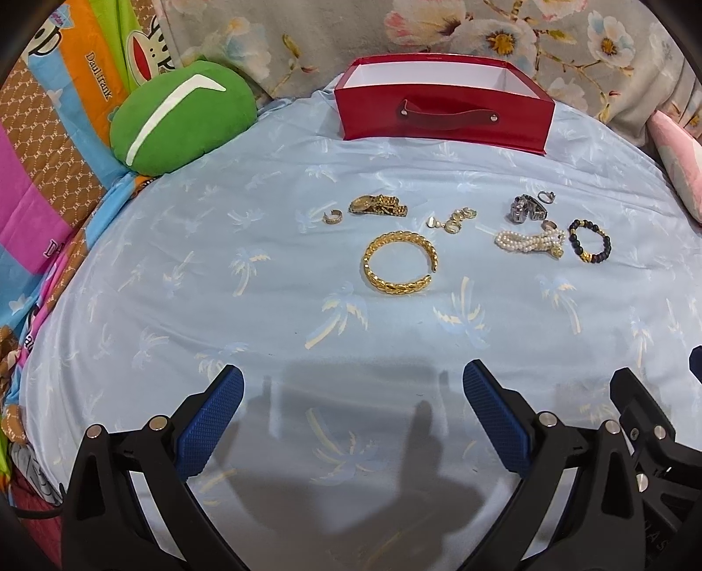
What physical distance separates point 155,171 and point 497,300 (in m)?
0.635

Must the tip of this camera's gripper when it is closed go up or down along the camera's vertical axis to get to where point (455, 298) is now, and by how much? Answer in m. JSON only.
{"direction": "up", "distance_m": 0.025}

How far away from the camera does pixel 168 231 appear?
29.4 centimetres

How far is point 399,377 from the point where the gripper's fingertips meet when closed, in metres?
0.041

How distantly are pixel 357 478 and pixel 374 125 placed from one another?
40.9cm

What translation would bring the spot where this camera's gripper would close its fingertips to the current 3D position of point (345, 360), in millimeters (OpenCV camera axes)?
(-3, 12, 32)

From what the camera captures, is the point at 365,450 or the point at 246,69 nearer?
the point at 365,450

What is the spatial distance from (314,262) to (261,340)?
0.076 m

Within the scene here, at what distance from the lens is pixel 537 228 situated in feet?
0.705

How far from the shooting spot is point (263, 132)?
0.443 metres

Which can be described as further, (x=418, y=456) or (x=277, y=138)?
(x=277, y=138)

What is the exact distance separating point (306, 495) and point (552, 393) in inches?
6.24

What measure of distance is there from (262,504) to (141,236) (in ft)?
1.222

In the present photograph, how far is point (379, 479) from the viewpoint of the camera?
0.115 meters

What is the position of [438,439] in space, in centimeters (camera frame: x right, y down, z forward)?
(4.8, 8.4, 12.5)

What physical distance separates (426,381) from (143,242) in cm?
37.9

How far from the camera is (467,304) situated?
17.6cm

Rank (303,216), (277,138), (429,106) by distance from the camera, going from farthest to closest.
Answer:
1. (277,138)
2. (429,106)
3. (303,216)

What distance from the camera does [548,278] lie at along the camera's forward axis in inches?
6.97

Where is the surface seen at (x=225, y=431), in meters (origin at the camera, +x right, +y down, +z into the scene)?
(-0.079, 0.092, 0.139)

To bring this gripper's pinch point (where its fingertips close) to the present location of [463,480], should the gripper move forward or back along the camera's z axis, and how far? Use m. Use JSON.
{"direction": "back", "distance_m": 0.024}

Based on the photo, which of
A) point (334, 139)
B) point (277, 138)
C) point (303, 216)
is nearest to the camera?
point (303, 216)

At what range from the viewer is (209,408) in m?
0.079

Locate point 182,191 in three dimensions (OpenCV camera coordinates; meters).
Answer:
(-0.278, -0.155, 0.365)

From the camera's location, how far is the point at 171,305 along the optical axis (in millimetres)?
211

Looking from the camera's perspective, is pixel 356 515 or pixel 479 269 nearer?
pixel 356 515

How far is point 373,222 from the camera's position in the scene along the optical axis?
242mm
